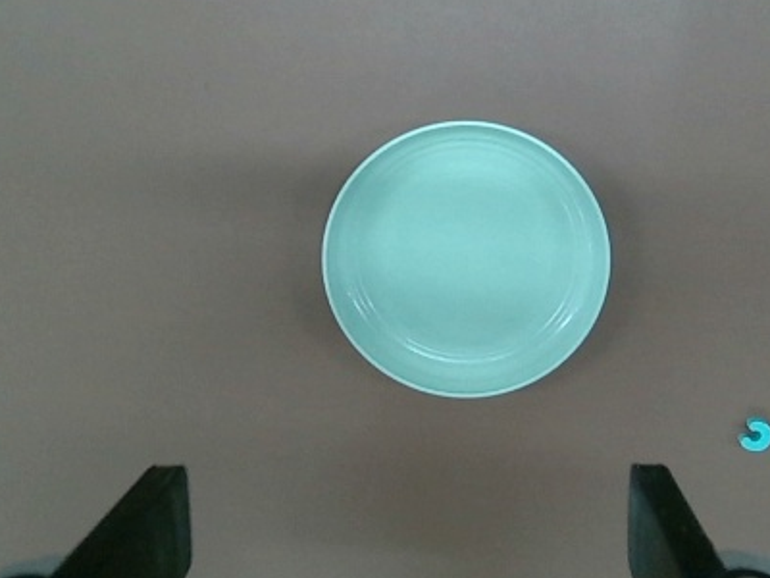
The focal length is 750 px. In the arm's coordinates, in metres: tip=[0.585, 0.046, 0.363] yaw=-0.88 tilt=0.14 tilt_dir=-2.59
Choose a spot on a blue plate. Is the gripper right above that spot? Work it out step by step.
Blue plate: pixel (466, 247)
Where the gripper would land: (453, 169)
Gap right in the picture ≈ 0.008 m
Gap up in the picture ≈ -0.056 m
Picture right, in the arm's axes = (cos(yaw), sin(yaw)) = (cos(-0.88), sin(-0.88)) = (0.637, -0.771)
Picture up, in the arm's axes = (-sin(yaw), cos(yaw)) = (0.771, 0.637)
Move = gap right × picture right + gap up × picture up = 0.008 × (0.637, -0.771) + (-0.056) × (0.771, 0.637) = (-0.038, -0.042) m
New position = tip + move = (0.585, 0.046) + (-0.038, -0.042) = (0.547, 0.004) m
Distance to move = √((-0.038)² + (-0.042)²) = 0.057 m
Lined up (within 0.02 m)? 0.057 ≥ 0.02, so no
